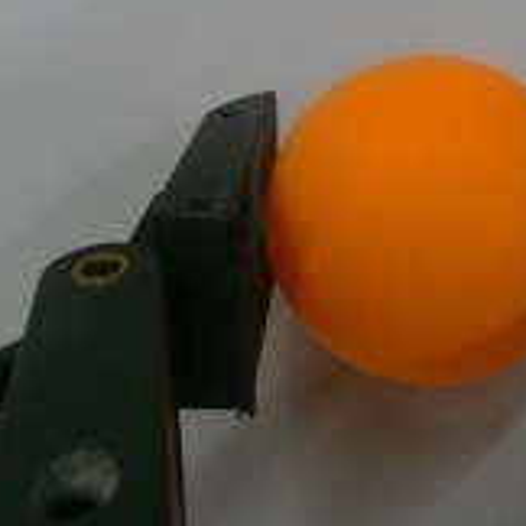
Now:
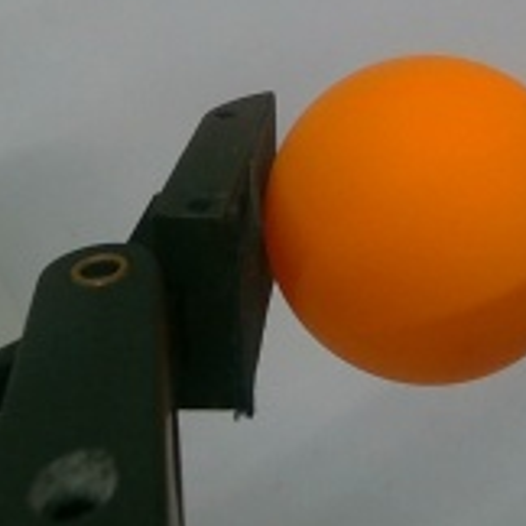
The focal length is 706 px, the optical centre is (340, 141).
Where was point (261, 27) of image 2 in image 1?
out of view
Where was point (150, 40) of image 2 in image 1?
out of view
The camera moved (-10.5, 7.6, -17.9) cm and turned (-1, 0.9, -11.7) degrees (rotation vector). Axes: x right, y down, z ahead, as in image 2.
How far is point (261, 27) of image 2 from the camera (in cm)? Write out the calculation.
Match in image 1: out of view, so can't triangulate
Estimated depth ~ 27.1 cm
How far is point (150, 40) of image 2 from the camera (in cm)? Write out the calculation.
Match in image 1: out of view, so can't triangulate
Estimated depth ~ 26.4 cm
